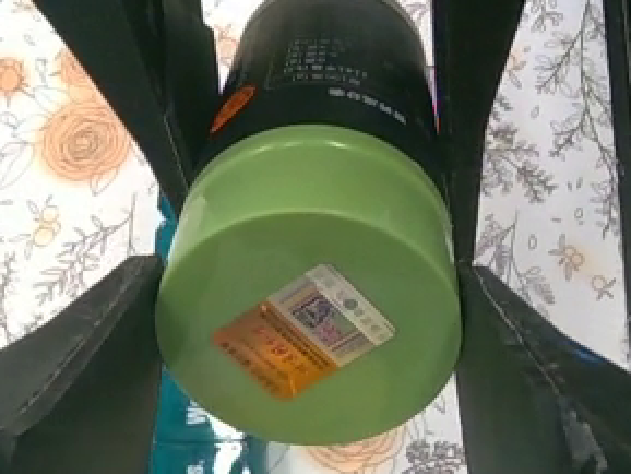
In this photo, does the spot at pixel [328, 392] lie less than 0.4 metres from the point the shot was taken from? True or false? True
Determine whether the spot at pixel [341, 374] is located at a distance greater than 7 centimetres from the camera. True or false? True
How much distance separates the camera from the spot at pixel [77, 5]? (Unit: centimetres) 14.5 centimetres
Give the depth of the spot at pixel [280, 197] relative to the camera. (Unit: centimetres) 12.7 centimetres
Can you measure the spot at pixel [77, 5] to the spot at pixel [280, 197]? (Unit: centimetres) 5.3 centimetres
